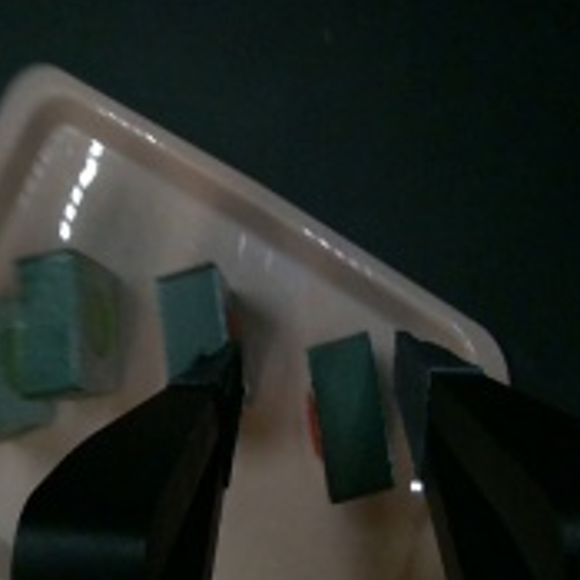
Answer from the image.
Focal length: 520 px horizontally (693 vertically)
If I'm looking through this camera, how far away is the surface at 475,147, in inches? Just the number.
7.6
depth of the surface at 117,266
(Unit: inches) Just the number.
7.8
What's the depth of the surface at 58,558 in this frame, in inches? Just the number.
2.7
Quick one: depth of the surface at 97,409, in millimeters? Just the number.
194
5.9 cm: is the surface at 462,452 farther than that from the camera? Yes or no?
Yes
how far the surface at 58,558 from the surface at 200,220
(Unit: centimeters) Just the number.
13.7
